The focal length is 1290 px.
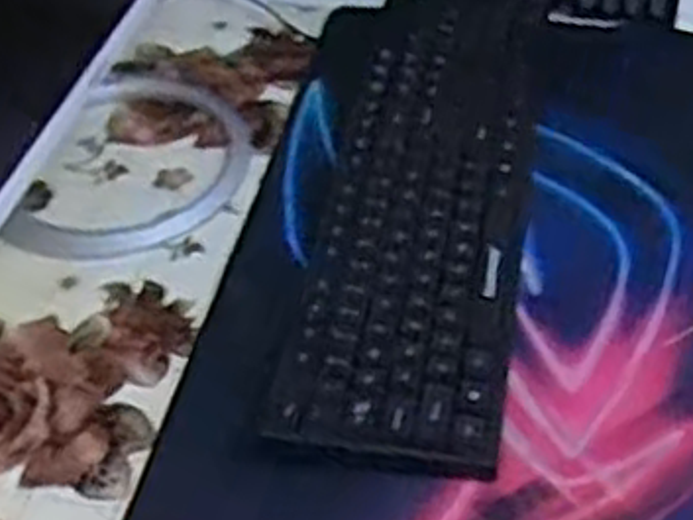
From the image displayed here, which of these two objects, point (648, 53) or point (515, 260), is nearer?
point (515, 260)

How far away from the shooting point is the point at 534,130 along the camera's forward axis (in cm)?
85.2

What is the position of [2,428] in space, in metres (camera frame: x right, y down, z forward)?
(-0.188, 0.093, 0.718)

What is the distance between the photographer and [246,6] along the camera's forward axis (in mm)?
1004

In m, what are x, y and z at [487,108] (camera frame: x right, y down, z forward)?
(0.095, -0.102, 0.860)

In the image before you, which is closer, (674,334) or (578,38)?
(674,334)

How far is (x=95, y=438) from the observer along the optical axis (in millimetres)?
710

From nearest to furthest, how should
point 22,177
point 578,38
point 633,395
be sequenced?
point 633,395
point 22,177
point 578,38

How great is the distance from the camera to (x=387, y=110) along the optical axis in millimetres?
857

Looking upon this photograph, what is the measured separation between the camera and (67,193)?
0.860m

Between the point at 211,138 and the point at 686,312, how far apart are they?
13.66 inches

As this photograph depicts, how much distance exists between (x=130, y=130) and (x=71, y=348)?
0.202 m

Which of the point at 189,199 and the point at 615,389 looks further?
the point at 189,199

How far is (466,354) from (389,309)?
0.052 meters

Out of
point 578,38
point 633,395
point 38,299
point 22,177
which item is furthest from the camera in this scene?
point 578,38

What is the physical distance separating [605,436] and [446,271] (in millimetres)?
135

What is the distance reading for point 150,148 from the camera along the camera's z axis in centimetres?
88.9

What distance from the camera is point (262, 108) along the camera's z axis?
0.911 meters

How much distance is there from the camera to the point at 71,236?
2.717 ft

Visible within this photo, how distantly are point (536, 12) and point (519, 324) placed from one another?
0.324 m

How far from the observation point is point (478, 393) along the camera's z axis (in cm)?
69.0

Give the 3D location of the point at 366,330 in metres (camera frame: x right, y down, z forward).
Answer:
(0.011, 0.039, 0.718)

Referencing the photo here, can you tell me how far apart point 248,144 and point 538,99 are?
201 millimetres
